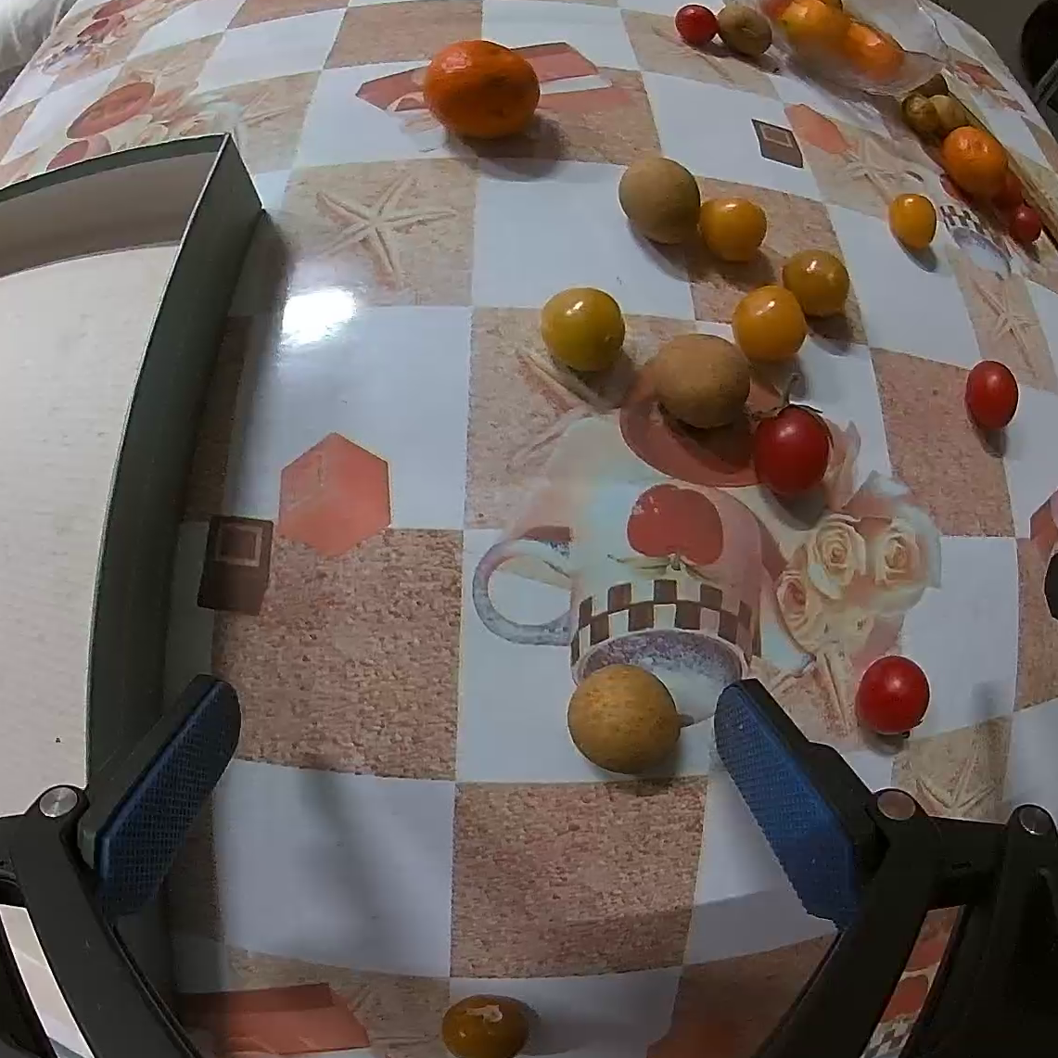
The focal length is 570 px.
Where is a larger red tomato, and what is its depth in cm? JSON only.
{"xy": [792, 448], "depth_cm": 12.6}
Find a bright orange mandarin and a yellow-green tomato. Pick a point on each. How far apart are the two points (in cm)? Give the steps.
Bright orange mandarin: at (480, 86), depth ≈ 14.2 cm
Yellow-green tomato: at (583, 327), depth ≈ 13.2 cm
Difference across the image ≈ 9.1 cm
Depth difference = 14.2 − 13.2 = 1.0 cm
Total distance = √(difference across the image² + depth difference²) = √(9.1² + 1.0²) = 9.2 cm
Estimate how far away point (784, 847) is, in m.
0.073
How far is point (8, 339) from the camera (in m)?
0.155
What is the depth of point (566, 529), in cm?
14.1
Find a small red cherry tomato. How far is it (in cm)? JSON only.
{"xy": [892, 694], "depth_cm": 11.5}
